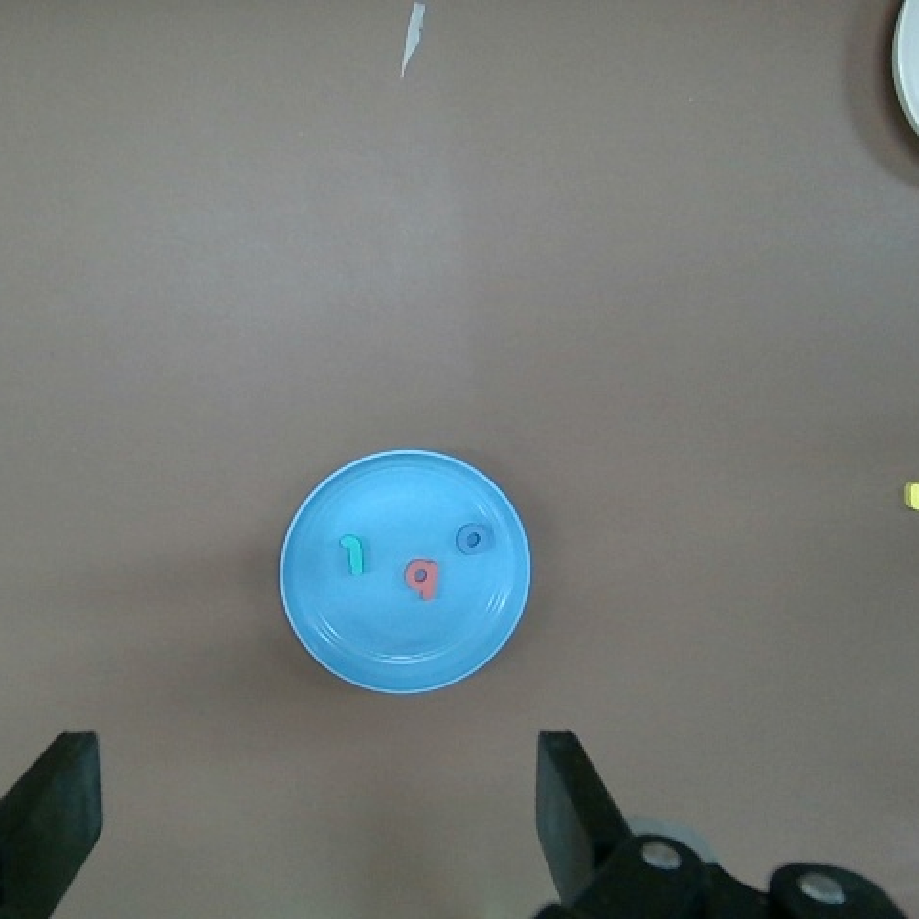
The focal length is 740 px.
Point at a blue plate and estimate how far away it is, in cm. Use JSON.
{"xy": [406, 560], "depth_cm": 60.2}
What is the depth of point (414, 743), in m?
0.629
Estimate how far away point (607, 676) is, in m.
0.632
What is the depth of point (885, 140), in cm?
58.6
